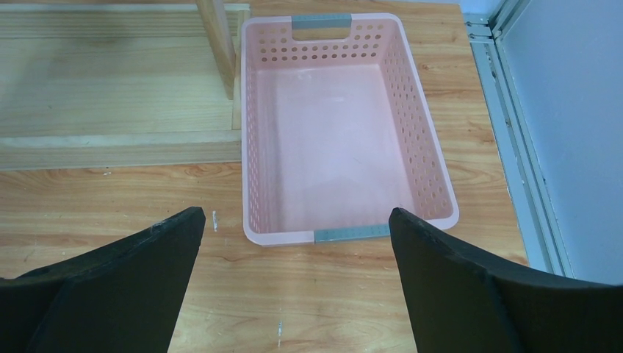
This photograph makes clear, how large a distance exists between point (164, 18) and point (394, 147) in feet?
1.263

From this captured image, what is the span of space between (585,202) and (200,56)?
0.572 m

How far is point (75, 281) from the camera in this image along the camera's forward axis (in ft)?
0.227

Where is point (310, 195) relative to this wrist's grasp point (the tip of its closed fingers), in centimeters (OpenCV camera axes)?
(0.8, 0.7, 24.7)

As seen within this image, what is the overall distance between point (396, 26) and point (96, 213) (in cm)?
44.7

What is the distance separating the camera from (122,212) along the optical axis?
0.379m

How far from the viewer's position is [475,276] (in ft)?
0.242

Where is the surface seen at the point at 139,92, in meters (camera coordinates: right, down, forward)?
(-0.240, -0.117, 0.447)

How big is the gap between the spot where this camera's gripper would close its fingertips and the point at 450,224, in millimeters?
211

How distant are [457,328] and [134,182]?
1.331 feet

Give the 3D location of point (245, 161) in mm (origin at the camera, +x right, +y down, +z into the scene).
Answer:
(-64, -13, 318)

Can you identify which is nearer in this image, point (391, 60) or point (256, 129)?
point (256, 129)

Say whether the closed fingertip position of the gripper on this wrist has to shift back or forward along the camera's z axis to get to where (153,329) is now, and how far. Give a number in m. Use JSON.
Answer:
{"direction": "back", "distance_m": 0.046}

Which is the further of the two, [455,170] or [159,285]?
[455,170]

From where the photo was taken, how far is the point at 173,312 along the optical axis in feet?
0.387

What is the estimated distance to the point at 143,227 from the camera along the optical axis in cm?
37.2

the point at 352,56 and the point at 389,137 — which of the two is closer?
the point at 389,137

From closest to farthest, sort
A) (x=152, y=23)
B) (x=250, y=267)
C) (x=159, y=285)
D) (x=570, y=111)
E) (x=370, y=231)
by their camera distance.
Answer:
1. (x=159, y=285)
2. (x=370, y=231)
3. (x=250, y=267)
4. (x=570, y=111)
5. (x=152, y=23)

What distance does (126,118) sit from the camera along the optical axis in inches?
16.86

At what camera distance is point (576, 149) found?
0.423m

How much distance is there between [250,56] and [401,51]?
19.8cm

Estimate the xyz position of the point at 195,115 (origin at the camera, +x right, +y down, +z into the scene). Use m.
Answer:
(-0.157, -0.082, 0.435)

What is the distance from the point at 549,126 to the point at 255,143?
1.428ft

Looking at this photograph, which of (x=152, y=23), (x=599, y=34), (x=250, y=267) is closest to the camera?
(x=250, y=267)

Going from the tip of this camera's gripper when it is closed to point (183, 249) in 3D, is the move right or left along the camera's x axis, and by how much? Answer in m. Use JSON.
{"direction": "left", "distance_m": 0.044}

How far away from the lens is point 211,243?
36.7 cm

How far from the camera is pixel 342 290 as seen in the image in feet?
1.154
